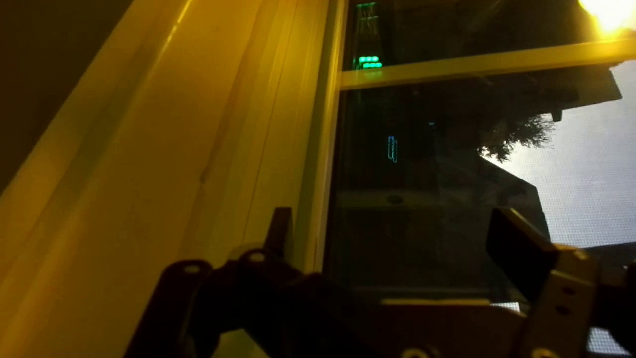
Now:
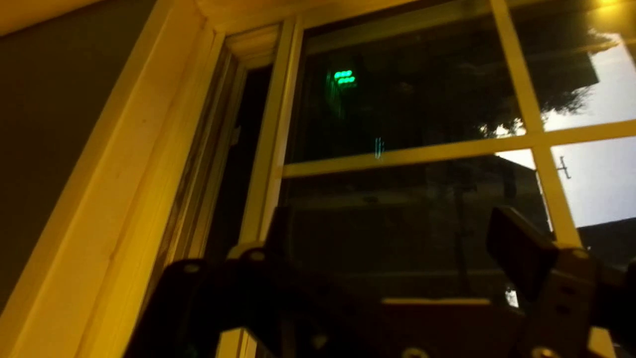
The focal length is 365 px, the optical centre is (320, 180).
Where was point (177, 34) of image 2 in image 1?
out of view
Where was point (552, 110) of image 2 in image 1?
out of view
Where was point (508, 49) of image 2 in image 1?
out of view
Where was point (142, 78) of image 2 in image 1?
out of view
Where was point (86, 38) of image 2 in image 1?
out of view
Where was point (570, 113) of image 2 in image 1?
out of view
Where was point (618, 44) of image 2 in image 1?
out of view
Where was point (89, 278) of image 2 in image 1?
[171, 201]
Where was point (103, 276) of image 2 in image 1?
[191, 205]
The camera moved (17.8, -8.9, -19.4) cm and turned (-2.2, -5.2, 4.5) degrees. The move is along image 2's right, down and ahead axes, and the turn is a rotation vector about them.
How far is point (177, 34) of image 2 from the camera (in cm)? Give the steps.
Same point in image 1: out of view, so can't triangulate
Depth by eye ≈ 53.3 cm
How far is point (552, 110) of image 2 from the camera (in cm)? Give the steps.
Same point in image 1: out of view, so can't triangulate
Depth by eye ≈ 35.3 cm
